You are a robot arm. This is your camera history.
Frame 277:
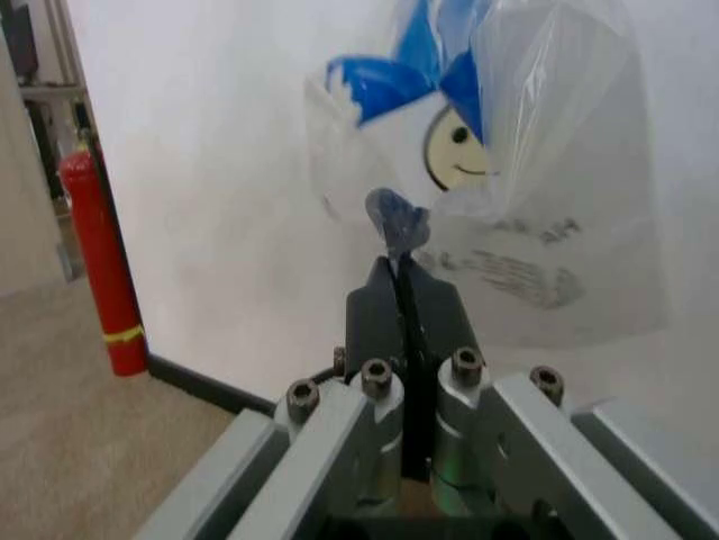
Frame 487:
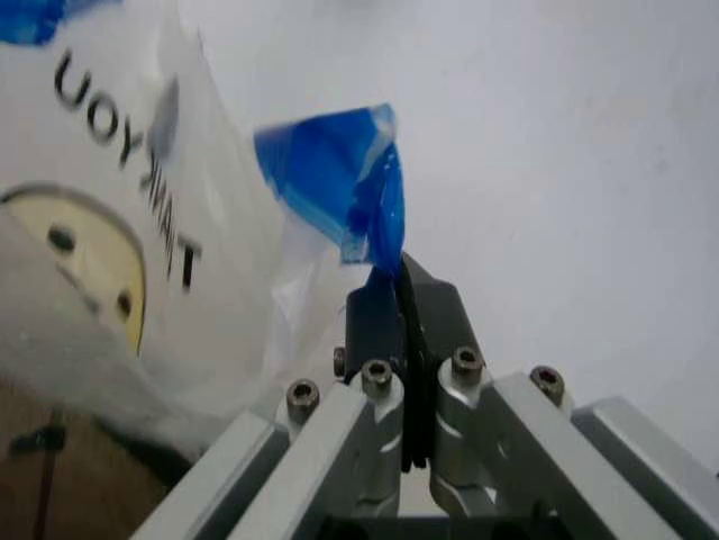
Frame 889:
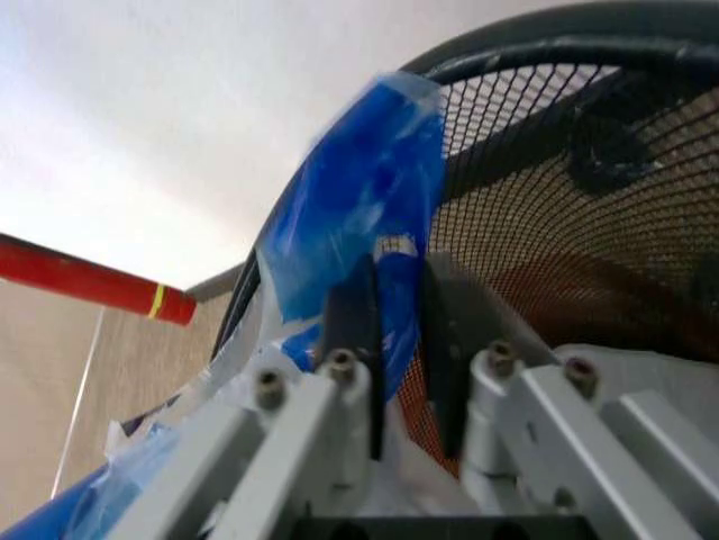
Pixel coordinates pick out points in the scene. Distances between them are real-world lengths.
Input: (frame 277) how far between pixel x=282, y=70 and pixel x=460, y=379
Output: 49.1 cm
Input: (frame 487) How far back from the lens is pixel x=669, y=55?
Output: 29.6 cm
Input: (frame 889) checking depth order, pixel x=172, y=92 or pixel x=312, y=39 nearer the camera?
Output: pixel x=312, y=39
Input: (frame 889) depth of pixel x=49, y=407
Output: 150.4 cm
